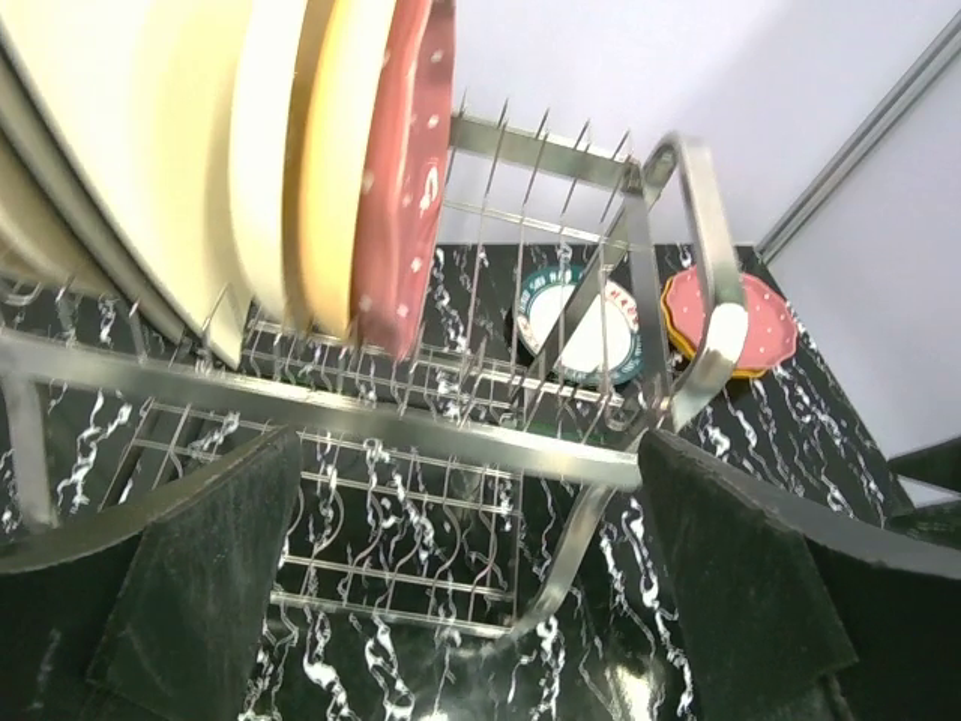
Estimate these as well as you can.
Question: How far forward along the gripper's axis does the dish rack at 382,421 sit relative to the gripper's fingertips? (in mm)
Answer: 73 millimetres forward.

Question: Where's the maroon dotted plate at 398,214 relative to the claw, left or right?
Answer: Left for the maroon dotted plate at 398,214.

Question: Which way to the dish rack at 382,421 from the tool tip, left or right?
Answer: Left, I think.

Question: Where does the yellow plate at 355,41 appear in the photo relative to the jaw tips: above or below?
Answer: In the photo, the yellow plate at 355,41 is above the jaw tips.

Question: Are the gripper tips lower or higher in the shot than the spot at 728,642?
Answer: The gripper tips are higher in the shot.

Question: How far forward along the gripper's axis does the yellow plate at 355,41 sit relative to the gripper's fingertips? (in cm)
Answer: About 14 centimetres.

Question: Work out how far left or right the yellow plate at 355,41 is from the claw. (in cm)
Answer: 4 centimetres left or so.

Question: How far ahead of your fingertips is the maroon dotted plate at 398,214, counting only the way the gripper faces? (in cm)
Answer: The maroon dotted plate at 398,214 is 11 centimetres ahead.

